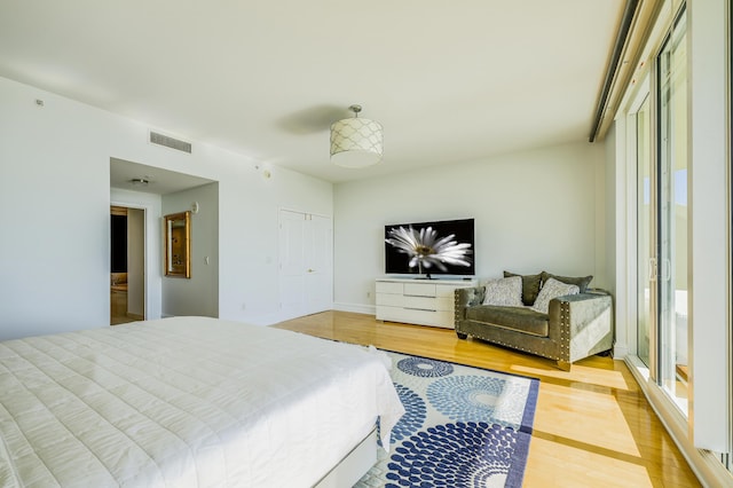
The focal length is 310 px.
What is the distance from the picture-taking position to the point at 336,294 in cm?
641

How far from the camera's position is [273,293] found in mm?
5105

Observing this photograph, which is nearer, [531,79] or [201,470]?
[201,470]

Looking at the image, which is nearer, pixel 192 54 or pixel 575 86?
pixel 192 54

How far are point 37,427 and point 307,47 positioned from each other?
8.06ft

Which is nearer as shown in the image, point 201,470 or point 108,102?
point 201,470

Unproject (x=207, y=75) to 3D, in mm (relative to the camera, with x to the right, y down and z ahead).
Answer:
(-1327, -1413, 2621)

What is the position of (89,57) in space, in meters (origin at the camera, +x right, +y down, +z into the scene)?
(-2.12, -1.42, 2.40)

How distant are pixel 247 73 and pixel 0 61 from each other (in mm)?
1868

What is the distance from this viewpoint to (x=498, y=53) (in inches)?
92.2

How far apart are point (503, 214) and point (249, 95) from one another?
3.74 m

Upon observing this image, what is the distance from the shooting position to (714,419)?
149cm

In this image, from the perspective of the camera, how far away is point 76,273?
3061 mm

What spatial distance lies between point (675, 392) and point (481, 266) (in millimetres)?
2895

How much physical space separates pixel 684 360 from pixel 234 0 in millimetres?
3490

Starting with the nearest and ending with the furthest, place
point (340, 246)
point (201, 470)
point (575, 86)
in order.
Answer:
point (201, 470), point (575, 86), point (340, 246)

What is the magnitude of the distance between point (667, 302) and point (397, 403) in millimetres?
2067

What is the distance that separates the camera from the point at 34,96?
111 inches

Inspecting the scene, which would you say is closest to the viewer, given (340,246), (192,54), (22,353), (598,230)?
(22,353)

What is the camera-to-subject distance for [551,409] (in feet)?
7.43

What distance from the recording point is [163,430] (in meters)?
0.90

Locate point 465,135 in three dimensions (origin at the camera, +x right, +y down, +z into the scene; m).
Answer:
(1.25, -1.36, 3.95)

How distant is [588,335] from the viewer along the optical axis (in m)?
3.12
